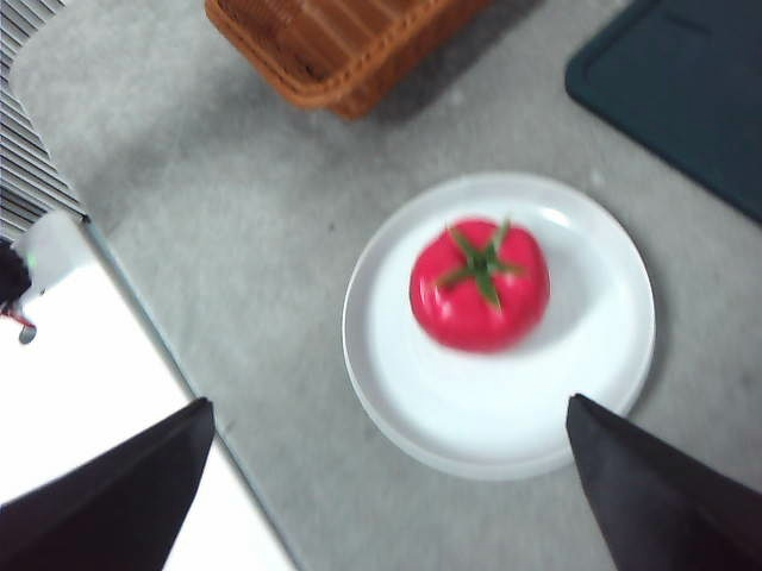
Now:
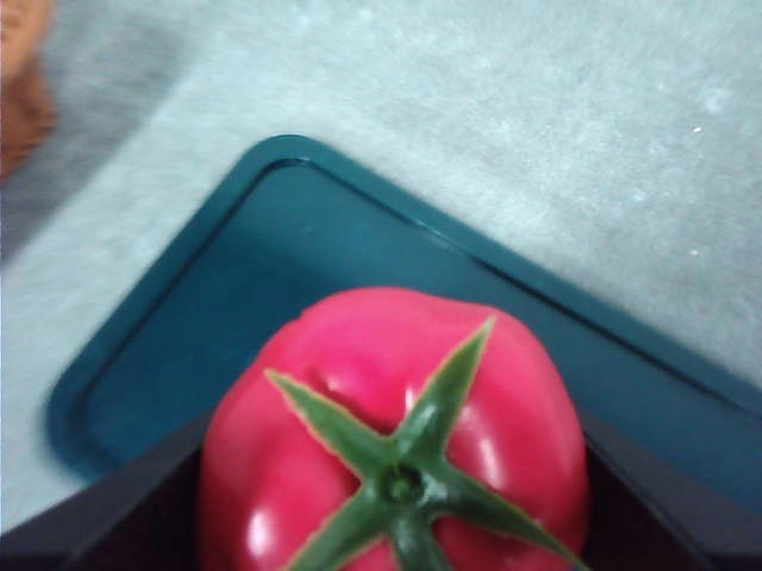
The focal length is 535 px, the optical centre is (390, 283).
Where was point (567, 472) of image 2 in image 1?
on the gripper
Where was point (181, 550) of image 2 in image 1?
on the gripper
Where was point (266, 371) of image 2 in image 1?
moved
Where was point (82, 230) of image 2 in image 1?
out of view
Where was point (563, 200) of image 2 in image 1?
out of view
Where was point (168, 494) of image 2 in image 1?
on the gripper
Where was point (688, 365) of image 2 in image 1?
out of view
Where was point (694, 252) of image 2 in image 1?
out of view
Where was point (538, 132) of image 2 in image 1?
out of view
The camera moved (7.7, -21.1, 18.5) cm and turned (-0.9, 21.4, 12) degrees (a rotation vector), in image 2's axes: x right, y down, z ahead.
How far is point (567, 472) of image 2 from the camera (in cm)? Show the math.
Same point in image 1: it moves with the camera, so can't triangulate
Depth by eye ≈ 8.1 cm
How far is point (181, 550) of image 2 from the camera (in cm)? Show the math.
Same point in image 1: it moves with the camera, so can't triangulate
Depth by eye ≈ 8.6 cm
